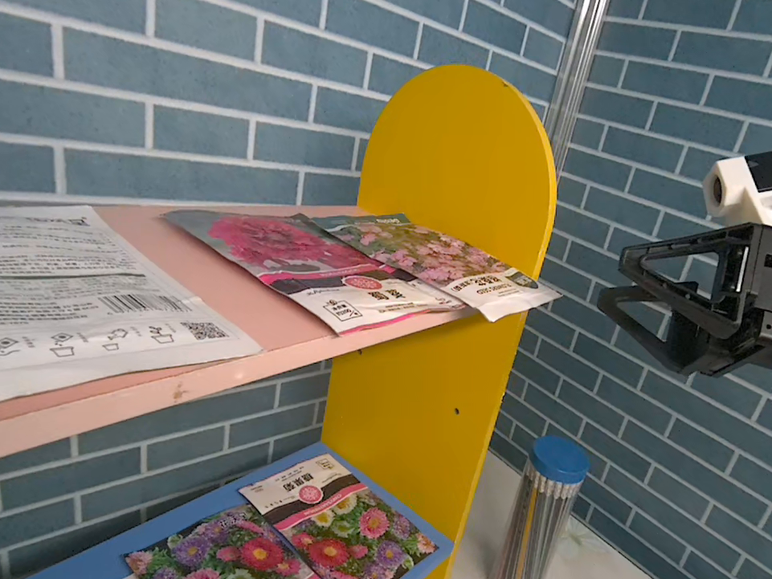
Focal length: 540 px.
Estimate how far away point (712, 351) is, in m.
0.359
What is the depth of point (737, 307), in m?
0.311
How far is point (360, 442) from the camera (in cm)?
59.2
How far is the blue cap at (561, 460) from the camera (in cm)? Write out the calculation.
Physical size ~ 6.6 cm
Endpoints: (532, 450), (588, 469)
Size in pixels = sqrt((588 - 532)**2 + (469 - 450)**2) = 59 px
Depth = focal length * physical size / size in pixels = 540 * 6.6 / 59 = 60.4 cm
